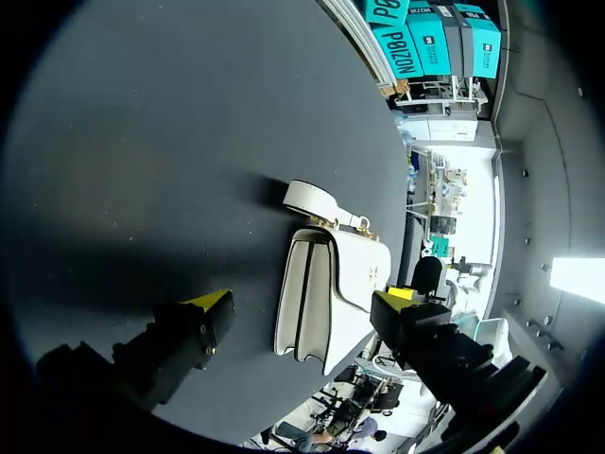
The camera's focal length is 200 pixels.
Input: Which of the bag @ (331, 285) or point (401, 194) is the shorter distance from the camera?
Output: the bag @ (331, 285)
Input: Point (323, 96) or point (184, 199), farther from camera?
Output: point (323, 96)
Input: Compute the depth of point (435, 104) in camera coordinates. Round it.
Output: 271 cm
Input: point (284, 183) further than 14 cm from cam
Output: yes
Input: Please tell me the depth of point (161, 233) as seen from the camera. Round it.
Output: 10 cm
